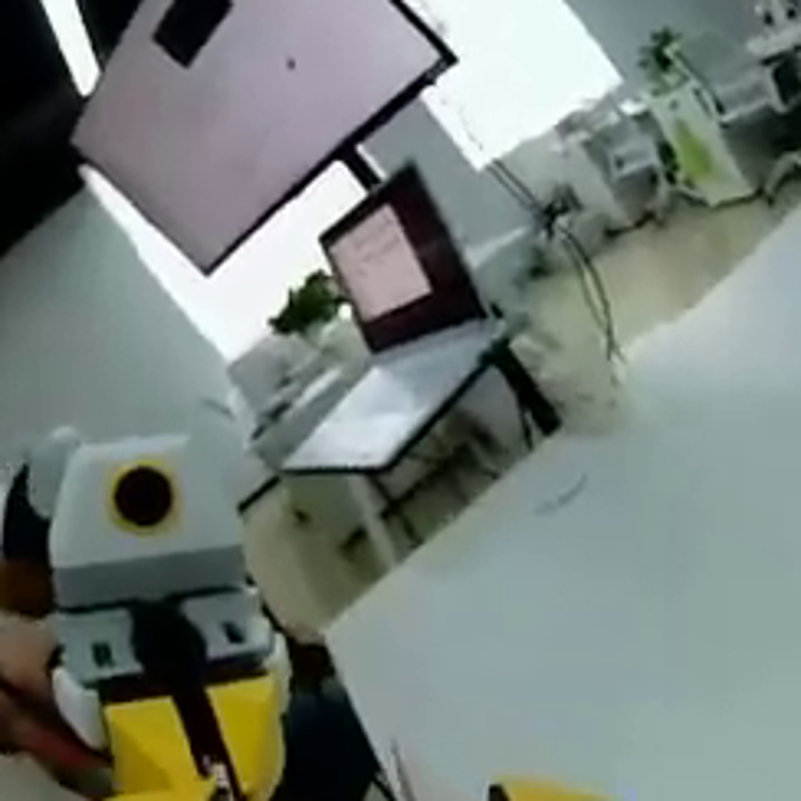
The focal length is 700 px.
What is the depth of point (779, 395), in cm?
52.4
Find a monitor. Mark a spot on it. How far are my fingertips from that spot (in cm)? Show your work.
Where the fingertips would meet: at (416, 744), depth ≈ 12.8 cm
Monitor: at (402, 274), depth ≈ 94.3 cm
Ahead = object depth − fingertip depth = 94.3 − 12.8 = 81.5 cm
Right of the fingertips ≈ 5.0 cm
Down from the fingertips ≈ -31.8 cm
Total distance = √(ahead² + right² + down²) = √(81.5² + 5.0² + (-31.8)²) = 87.6 cm
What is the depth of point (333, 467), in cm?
88.1
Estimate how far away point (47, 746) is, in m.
0.298
